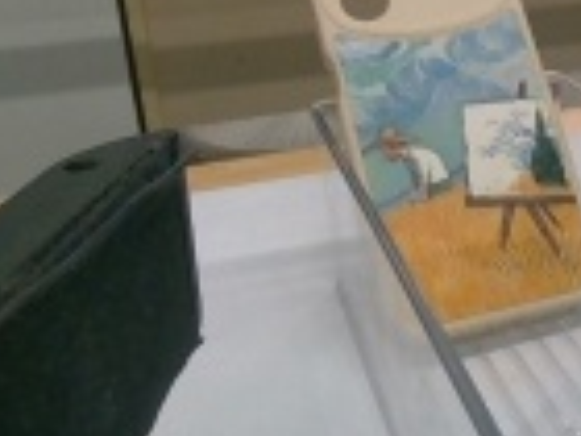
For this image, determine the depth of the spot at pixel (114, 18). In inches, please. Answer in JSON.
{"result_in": 56.5}
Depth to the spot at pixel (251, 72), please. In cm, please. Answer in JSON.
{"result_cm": 153.3}
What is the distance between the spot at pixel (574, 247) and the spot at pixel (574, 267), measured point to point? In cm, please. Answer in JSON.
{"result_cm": 0.7}
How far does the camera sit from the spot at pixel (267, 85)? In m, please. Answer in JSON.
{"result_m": 1.548}
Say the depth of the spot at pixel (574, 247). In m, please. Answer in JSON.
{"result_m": 0.306}
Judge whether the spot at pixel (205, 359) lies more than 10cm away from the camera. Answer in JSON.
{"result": true}
